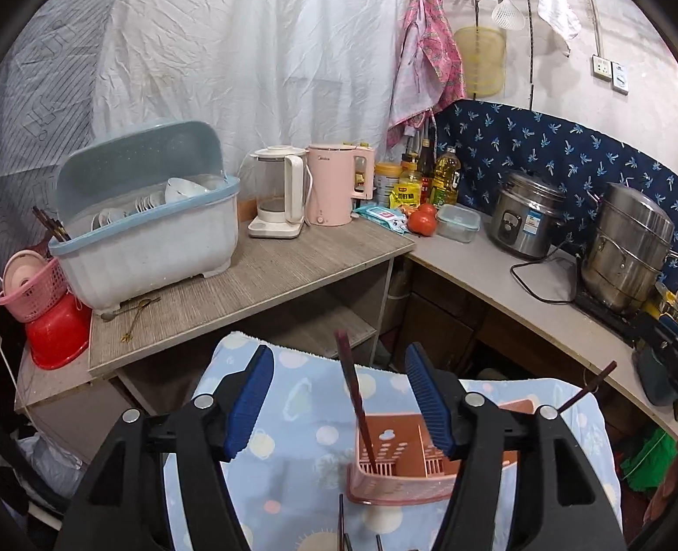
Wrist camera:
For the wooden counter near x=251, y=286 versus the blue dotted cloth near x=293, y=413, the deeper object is the wooden counter.
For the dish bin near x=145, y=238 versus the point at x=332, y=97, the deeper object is the point at x=332, y=97.
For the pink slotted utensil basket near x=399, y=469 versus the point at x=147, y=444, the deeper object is the pink slotted utensil basket near x=399, y=469.
